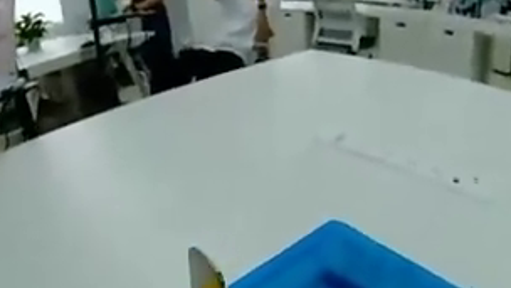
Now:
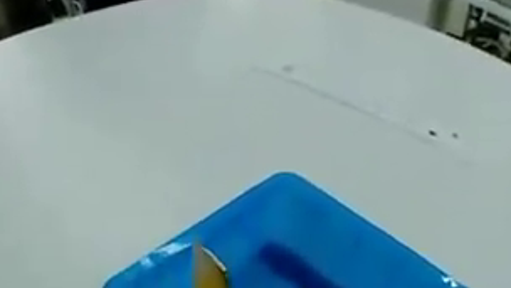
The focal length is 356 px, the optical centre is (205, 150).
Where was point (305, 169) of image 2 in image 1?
[349, 217]
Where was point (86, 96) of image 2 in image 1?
[178, 169]
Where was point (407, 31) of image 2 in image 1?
[445, 85]
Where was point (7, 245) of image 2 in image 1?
[132, 280]
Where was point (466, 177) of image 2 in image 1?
[483, 214]
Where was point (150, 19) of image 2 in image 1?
[220, 97]
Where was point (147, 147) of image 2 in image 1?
[232, 209]
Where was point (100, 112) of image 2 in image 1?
[191, 182]
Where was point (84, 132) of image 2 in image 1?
[181, 198]
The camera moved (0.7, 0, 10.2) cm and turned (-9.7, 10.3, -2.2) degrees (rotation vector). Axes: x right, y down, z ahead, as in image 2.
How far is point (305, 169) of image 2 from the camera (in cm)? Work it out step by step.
Match in image 1: (349, 217)
Lens distortion: too large to triangulate
Depth ~ 28.6 cm
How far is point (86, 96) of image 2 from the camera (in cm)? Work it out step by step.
Match in image 1: (178, 169)
Lens distortion: too large to triangulate
Depth ~ 38.4 cm
